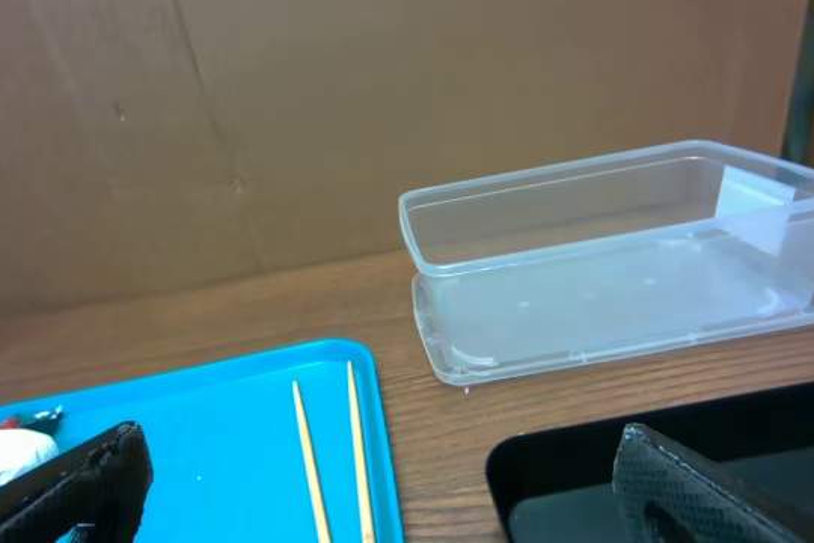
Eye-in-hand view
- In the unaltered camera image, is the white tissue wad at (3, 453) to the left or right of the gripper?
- left
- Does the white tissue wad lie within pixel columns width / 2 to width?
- no
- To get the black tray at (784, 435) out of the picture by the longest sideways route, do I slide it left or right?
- left
